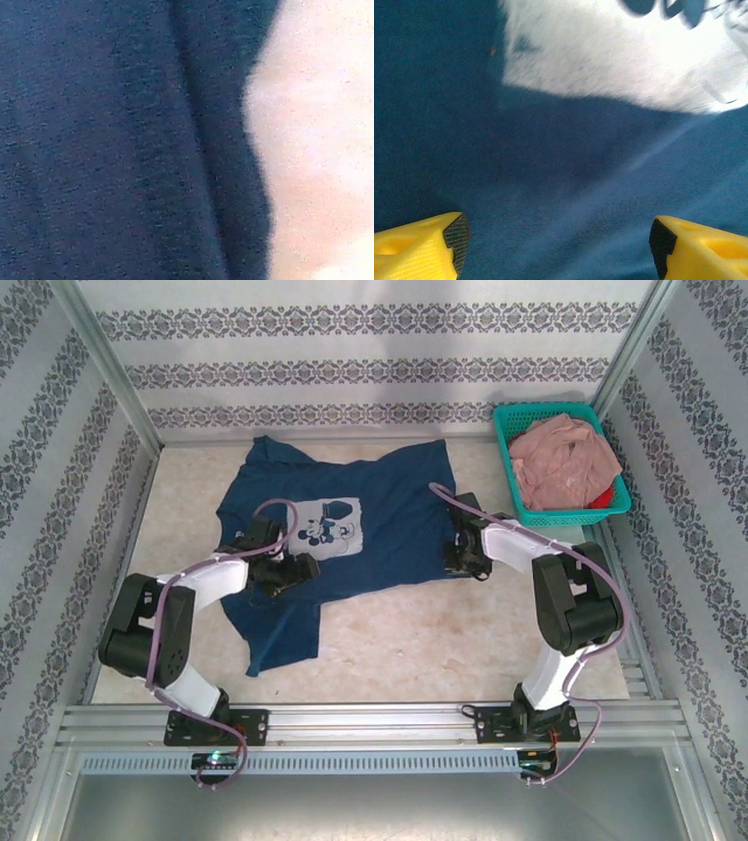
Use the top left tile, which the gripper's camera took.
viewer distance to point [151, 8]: 8.8 centimeters
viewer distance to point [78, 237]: 8.9 centimeters
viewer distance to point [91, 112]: 8.8 centimeters
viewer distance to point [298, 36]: 9.7 centimeters
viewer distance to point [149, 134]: 8.8 centimeters
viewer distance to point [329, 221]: 10.3 centimeters
